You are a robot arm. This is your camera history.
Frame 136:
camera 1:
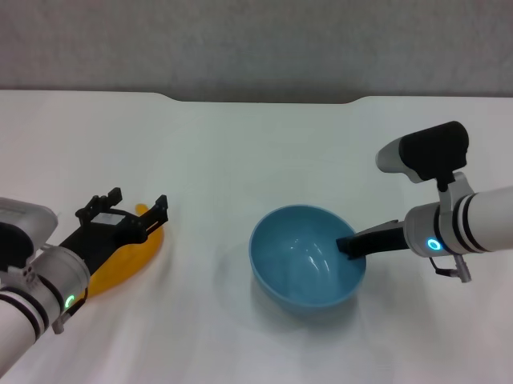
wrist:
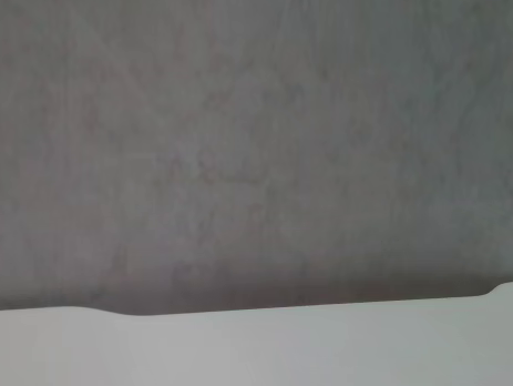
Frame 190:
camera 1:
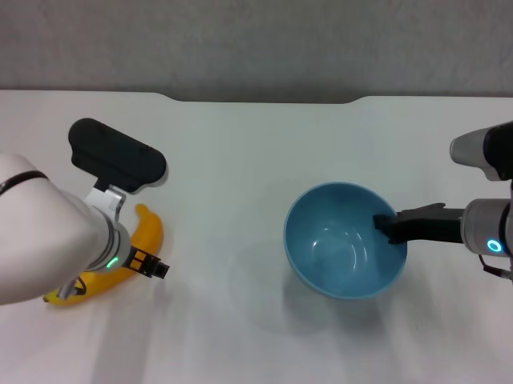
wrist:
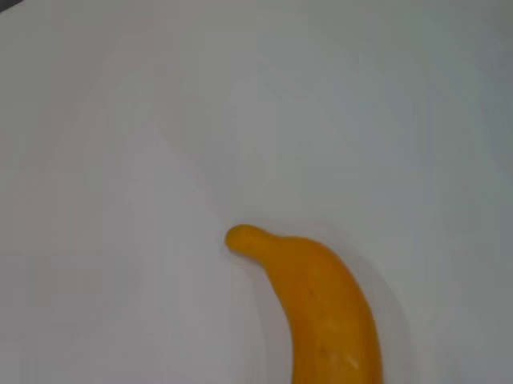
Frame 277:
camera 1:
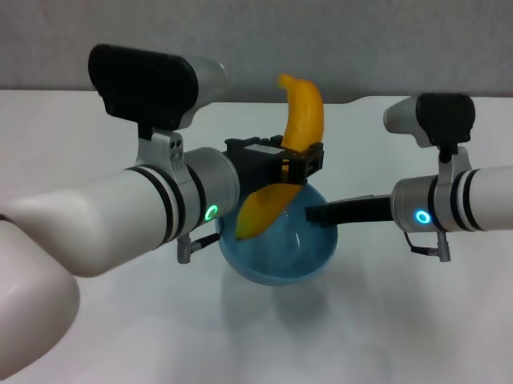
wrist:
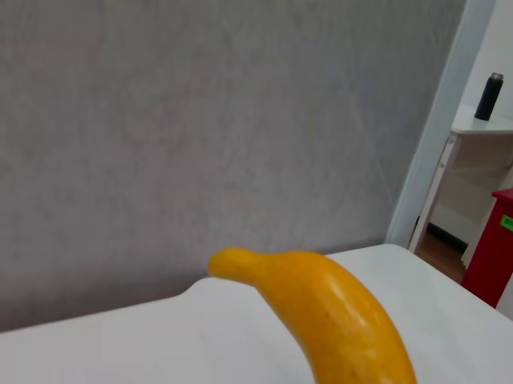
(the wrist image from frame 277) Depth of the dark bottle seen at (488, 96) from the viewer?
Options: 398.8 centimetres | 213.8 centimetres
213.8 centimetres
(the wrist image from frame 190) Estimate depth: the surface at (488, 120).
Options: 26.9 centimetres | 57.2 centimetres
26.9 centimetres
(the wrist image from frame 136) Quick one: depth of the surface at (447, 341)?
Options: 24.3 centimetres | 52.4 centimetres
52.4 centimetres
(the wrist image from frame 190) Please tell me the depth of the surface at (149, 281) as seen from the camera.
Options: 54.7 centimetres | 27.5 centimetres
27.5 centimetres
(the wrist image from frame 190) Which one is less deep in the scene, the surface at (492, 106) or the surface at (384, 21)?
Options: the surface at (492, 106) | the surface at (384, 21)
the surface at (492, 106)
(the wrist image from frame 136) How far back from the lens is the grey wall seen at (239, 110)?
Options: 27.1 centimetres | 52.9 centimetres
52.9 centimetres
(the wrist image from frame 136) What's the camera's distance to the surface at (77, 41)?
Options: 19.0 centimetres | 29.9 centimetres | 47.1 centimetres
47.1 centimetres
